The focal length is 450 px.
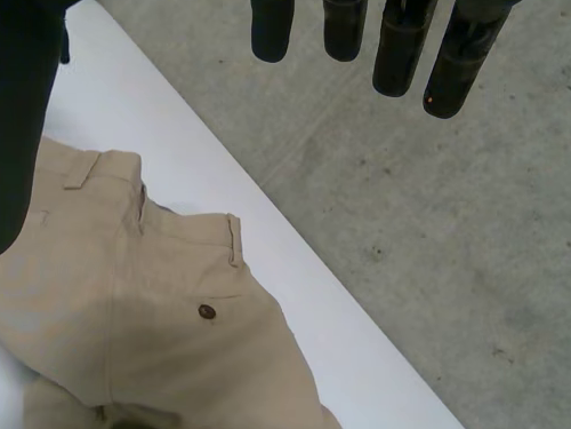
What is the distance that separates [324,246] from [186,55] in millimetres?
429

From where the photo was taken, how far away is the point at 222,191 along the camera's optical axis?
655mm

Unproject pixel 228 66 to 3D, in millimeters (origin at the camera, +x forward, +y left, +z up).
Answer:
(773, 98, 254)

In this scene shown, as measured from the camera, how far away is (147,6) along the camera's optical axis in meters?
0.846

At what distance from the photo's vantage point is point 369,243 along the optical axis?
0.682m

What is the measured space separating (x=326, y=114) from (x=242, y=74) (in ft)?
0.559

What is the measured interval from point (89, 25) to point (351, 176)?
538 mm

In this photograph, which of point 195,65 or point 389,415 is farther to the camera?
point 195,65

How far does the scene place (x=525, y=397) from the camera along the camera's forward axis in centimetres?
60.2

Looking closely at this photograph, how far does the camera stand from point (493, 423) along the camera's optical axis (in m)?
0.621

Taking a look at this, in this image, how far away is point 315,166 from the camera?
71.3 centimetres

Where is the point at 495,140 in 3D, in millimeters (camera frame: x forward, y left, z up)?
(600, -271, 96)

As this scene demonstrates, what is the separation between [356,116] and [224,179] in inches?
8.68

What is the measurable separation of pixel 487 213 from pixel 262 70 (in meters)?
0.408

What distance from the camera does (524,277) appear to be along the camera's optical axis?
1.951 ft

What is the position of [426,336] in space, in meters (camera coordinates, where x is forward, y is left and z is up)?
(0.653, -0.200, -0.174)

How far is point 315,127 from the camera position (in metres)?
0.709

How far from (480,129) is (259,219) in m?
0.323

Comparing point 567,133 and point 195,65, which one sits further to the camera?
point 195,65

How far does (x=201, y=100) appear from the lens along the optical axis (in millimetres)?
803
